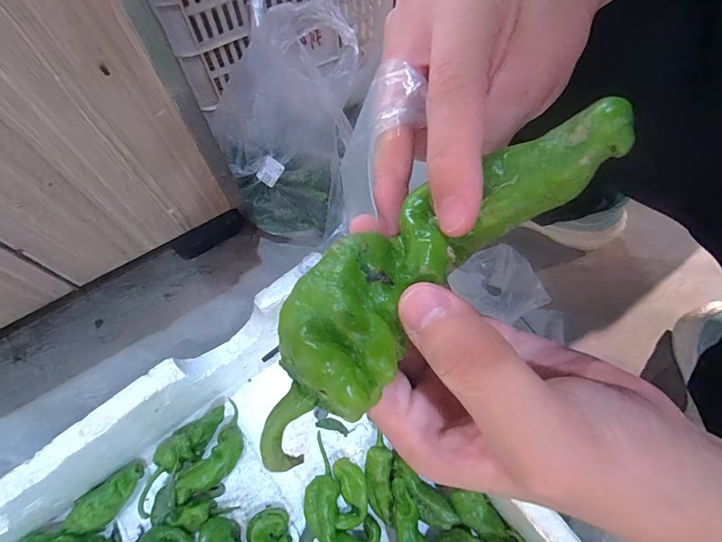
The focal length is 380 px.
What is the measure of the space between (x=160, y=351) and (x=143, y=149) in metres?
0.309

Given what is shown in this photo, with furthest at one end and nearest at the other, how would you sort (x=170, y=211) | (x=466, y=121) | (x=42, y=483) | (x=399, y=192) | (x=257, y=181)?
(x=257, y=181) → (x=170, y=211) → (x=42, y=483) → (x=399, y=192) → (x=466, y=121)

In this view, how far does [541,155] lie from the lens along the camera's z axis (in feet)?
0.381

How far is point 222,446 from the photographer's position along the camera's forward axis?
46.9cm

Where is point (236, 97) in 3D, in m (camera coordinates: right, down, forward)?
(-0.177, -0.247, 0.544)

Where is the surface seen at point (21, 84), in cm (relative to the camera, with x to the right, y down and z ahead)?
(-28.1, -15.4, 31.6)

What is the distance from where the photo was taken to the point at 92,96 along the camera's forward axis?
0.352 metres

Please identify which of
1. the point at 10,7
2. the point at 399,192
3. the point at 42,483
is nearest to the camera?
the point at 399,192

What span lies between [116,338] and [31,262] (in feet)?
0.608

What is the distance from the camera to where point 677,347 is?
0.541 m

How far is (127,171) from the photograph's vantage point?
433 millimetres

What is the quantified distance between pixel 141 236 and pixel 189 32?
0.288 metres

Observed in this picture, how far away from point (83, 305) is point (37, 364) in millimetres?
103

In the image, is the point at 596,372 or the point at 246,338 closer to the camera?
the point at 596,372

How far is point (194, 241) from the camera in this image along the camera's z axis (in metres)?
0.612

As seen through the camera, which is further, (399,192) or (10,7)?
(10,7)

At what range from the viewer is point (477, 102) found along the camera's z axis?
11.7cm

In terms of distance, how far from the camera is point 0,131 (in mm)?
332

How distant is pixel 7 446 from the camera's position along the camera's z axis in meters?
0.533

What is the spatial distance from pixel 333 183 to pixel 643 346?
0.527 m

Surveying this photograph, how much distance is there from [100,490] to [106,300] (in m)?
0.296

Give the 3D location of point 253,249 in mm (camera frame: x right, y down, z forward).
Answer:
(-184, -37, 656)

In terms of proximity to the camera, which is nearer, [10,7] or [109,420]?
[10,7]
